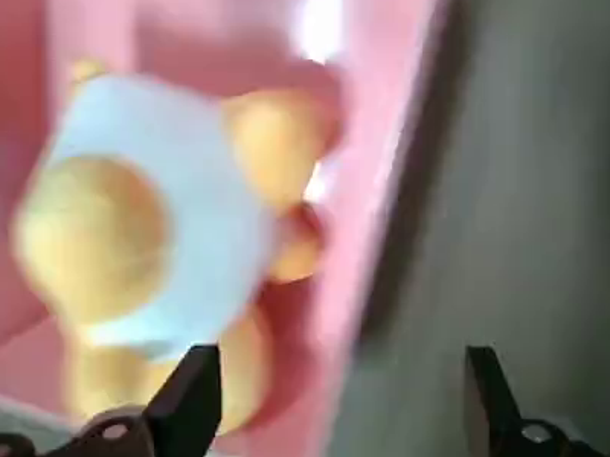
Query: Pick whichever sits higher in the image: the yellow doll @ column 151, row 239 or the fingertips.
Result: The yellow doll @ column 151, row 239.
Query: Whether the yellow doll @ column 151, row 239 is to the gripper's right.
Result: No.
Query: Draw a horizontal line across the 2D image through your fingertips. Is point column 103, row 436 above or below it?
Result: Below.
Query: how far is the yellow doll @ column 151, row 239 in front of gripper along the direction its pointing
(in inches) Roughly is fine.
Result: 4 in.
